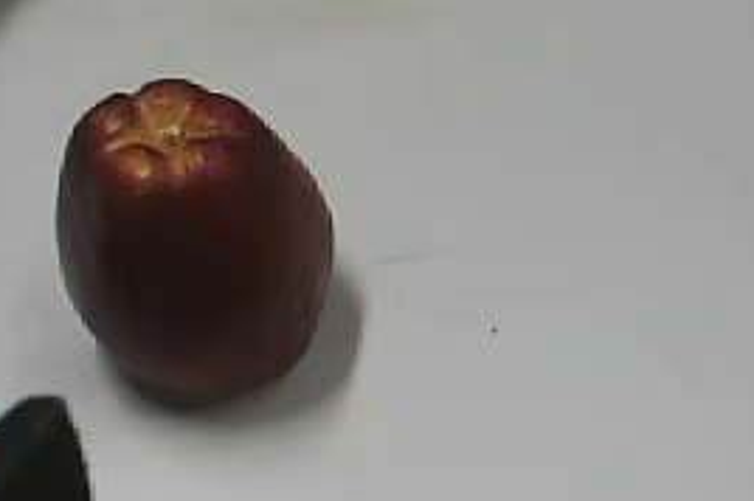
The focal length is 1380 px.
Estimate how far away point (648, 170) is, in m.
0.441
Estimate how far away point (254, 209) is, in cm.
34.2
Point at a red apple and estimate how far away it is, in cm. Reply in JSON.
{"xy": [189, 215], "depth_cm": 33.4}
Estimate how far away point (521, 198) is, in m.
0.432
